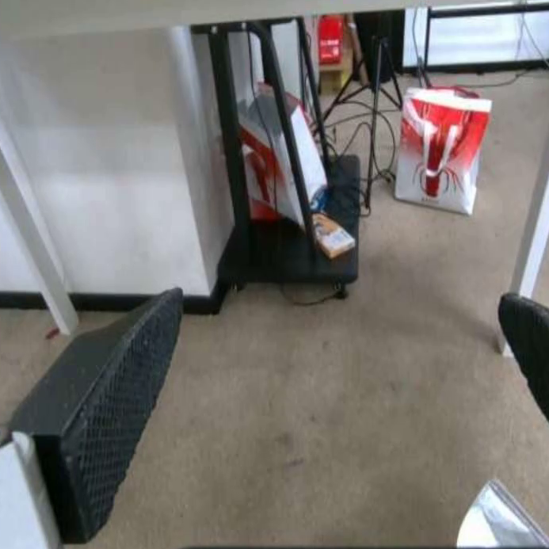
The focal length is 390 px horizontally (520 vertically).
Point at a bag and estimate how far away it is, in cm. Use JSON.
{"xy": [444, 123], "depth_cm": 131.8}
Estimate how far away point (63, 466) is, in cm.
6.8
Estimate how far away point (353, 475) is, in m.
0.779
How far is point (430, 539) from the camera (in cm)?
67.6
